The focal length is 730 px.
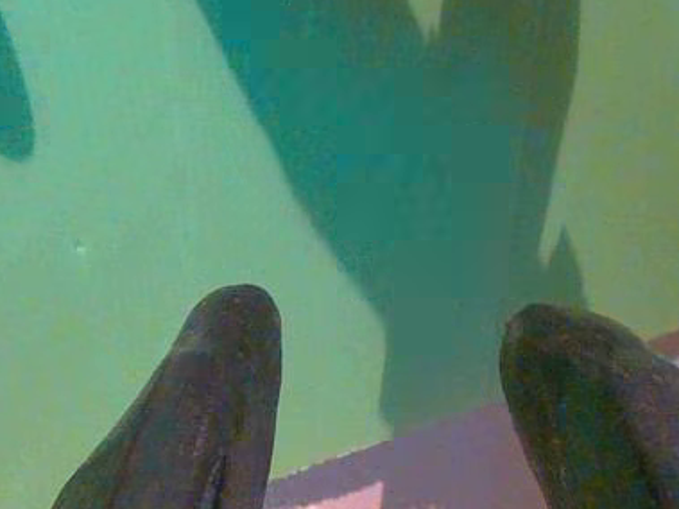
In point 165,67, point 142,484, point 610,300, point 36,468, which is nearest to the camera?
point 142,484

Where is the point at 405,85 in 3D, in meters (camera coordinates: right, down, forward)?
(0.020, -0.050, 0.217)

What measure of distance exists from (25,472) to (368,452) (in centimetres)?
14.8

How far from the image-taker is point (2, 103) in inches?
6.53

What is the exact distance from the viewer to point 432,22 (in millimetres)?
211

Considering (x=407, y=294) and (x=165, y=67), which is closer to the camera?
(x=165, y=67)

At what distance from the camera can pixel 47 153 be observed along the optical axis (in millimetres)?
177

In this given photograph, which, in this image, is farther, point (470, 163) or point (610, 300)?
point (610, 300)

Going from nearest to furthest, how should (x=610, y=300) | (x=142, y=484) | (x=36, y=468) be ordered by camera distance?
(x=142, y=484)
(x=36, y=468)
(x=610, y=300)

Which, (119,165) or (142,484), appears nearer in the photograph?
(142,484)

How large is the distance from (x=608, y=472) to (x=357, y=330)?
0.626ft

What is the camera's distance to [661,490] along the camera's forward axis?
6.3 cm

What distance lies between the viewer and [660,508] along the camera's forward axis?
0.062 meters

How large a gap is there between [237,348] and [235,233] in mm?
136

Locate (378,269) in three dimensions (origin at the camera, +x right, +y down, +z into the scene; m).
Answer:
(0.014, 0.005, 0.249)

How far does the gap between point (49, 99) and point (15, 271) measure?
0.152 ft

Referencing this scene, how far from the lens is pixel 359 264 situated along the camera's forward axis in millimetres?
244

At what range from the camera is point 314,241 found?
0.754 ft

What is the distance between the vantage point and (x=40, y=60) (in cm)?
16.6

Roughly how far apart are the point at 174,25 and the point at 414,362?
160 millimetres

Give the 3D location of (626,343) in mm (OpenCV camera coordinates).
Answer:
(32, 10, 82)

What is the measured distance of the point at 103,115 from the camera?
0.587ft

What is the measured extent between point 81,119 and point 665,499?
0.509 feet
